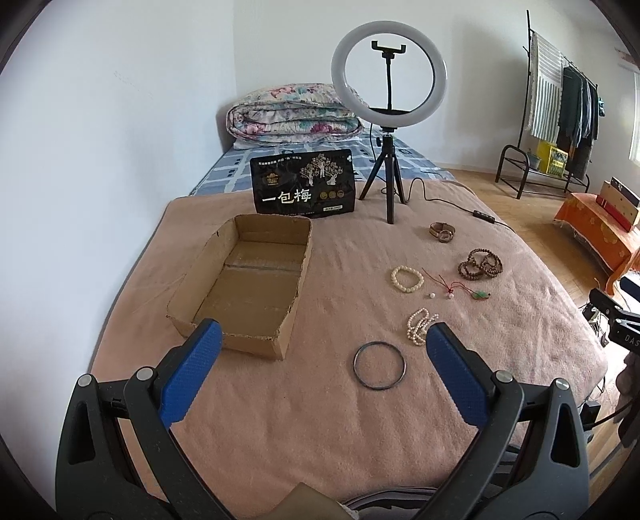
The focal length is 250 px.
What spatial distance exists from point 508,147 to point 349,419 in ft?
7.296

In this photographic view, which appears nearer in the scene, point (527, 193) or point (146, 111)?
point (146, 111)

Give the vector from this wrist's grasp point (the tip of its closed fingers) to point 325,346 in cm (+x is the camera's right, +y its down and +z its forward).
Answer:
(0.6, 9.3, 18.8)

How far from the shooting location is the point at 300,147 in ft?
3.777

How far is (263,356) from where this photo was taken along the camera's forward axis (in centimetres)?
30.5

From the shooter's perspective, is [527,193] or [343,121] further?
[527,193]

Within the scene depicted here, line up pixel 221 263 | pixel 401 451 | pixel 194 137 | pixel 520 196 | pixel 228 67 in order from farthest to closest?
pixel 520 196
pixel 228 67
pixel 194 137
pixel 221 263
pixel 401 451

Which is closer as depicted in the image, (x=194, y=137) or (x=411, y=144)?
(x=194, y=137)

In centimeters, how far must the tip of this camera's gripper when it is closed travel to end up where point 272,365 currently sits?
21.1

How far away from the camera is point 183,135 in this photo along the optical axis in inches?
27.37

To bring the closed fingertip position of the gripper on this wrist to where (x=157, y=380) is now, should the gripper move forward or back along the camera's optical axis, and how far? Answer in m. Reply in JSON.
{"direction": "back", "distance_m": 0.070}

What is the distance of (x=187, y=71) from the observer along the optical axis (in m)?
0.633

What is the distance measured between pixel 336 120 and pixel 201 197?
85.3 cm

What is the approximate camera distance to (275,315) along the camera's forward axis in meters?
0.353

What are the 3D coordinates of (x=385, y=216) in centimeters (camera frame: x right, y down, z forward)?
(15.6, -8.9, 58.8)

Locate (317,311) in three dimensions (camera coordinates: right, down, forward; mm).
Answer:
(-7, 89, 366)

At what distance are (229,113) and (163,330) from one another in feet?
3.533

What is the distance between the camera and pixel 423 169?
91.8 cm

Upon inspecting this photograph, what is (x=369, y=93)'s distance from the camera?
146.5 cm

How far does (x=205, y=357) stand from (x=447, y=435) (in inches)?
11.37

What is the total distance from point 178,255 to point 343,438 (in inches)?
18.32

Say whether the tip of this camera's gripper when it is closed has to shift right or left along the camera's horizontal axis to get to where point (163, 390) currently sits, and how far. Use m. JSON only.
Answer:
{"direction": "left", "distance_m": 0.050}

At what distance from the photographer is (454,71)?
1333 mm

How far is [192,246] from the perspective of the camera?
0.494 meters

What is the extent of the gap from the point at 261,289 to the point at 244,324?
0.239ft

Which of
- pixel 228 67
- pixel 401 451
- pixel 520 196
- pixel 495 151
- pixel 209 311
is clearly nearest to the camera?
pixel 401 451

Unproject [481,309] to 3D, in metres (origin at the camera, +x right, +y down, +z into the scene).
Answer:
(0.275, 0.097, 0.351)
